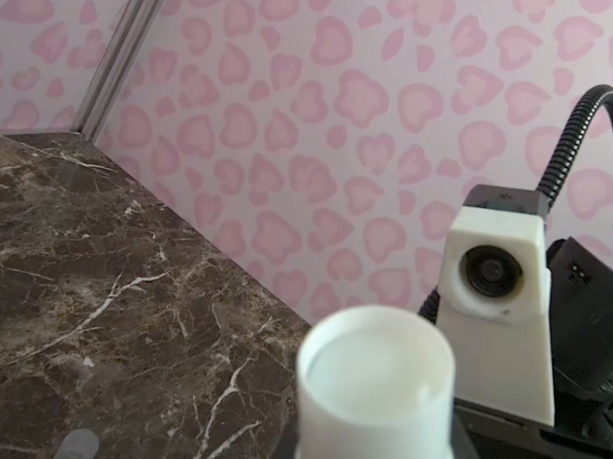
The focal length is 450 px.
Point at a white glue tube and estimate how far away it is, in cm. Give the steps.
Location: (376, 356)
Opposite edges: (299, 442), (450, 443)
Size in pixels = √((450 − 299)² + (443 − 442)²) = 151 px
True size ≈ 2.1 cm
Depth = focal length × true size / size in pixels = 450 × 2.1 / 151 = 6.3 cm
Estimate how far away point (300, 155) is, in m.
0.739
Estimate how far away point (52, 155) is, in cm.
64.5
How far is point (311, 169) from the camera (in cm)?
73.8
